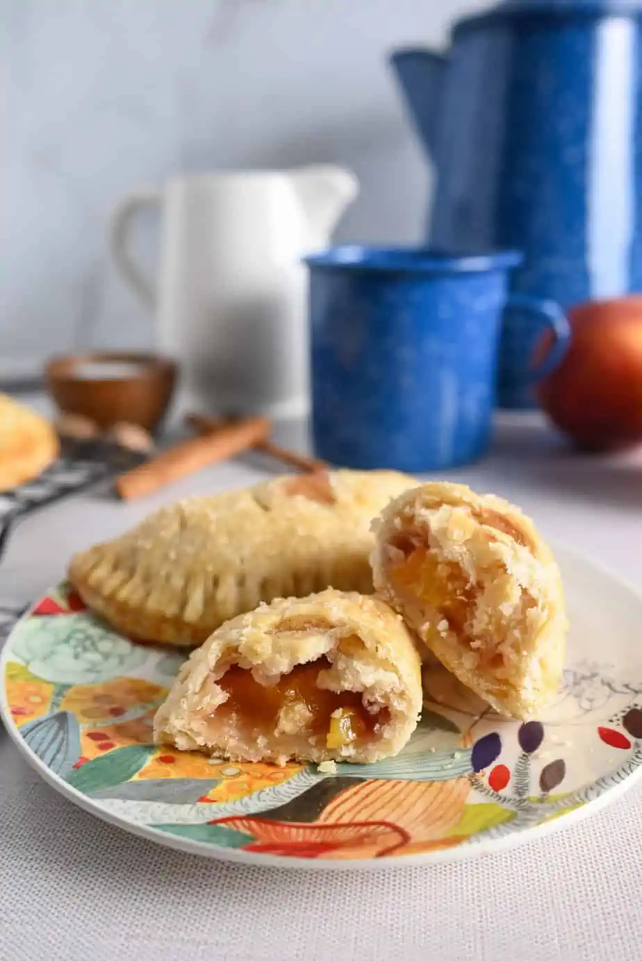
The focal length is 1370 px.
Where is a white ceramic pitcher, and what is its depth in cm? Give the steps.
Location: (235, 279)
Endpoints: (226, 412), (243, 173)
Apparent span = √((243 − 226)² + (412 − 173)²) = 240 px
Actual span ≈ 11.4 cm
Distance from the camera = focal length × actual span / apparent span = 1370 × 11.4 / 240 = 65.1 cm
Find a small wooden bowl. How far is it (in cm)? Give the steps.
Location: (112, 389)
Endpoints: (45, 382), (173, 391)
Apparent span = √((173 − 45)² + (391 − 382)²) = 128 px
Actual span ≈ 5.8 cm
Distance from the camera = focal length × actual span / apparent span = 1370 × 5.8 / 128 = 62.1 cm
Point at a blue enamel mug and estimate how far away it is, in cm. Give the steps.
Location: (411, 354)
Endpoints: (323, 457), (499, 252)
Apparent span = √((499 − 323)² + (457 − 252)²) = 270 px
Actual span ≈ 11.4 cm
Distance from the camera = focal length × actual span / apparent span = 1370 × 11.4 / 270 = 57.8 cm
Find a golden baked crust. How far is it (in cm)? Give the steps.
Location: (236, 555)
Endpoints: (87, 600), (413, 482)
Apparent span = √((413 − 87)² + (600 − 482)²) = 347 px
Actual span ≈ 11.4 cm
Distance from the camera = focal length × actual span / apparent span = 1370 × 11.4 / 347 = 45.0 cm
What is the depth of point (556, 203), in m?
0.611
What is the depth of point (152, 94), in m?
0.730
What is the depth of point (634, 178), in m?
0.612
